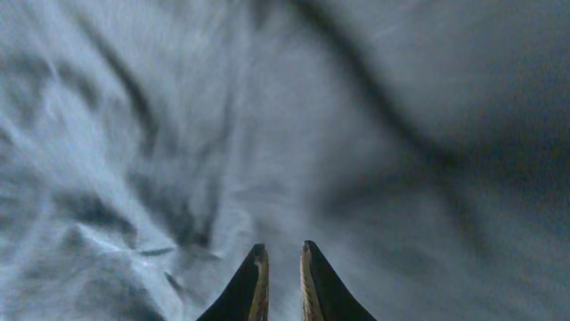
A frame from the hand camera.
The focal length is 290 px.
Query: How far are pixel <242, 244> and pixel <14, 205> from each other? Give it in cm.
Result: 24.4 cm
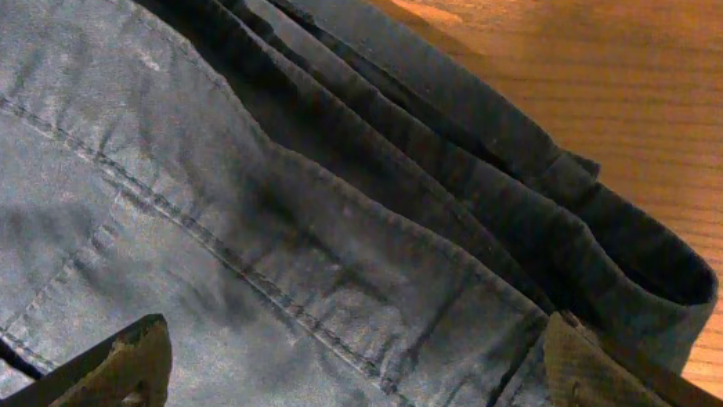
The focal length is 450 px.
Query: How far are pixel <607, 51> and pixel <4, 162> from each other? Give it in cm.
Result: 19.0 cm
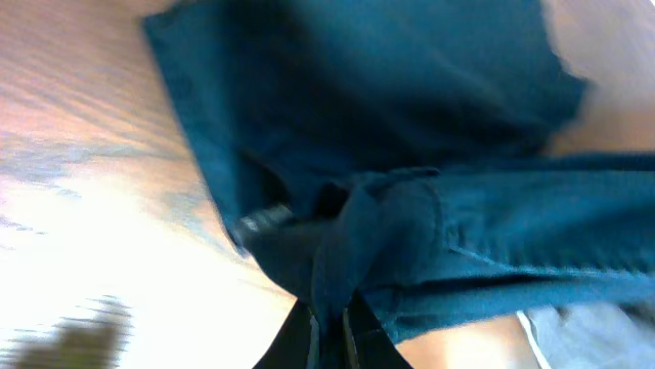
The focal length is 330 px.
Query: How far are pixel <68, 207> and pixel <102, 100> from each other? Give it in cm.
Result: 7.7 cm
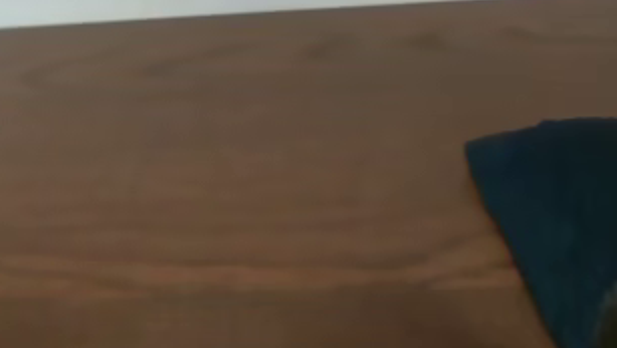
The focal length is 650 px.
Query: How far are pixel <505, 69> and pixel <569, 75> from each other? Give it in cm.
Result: 4.4 cm
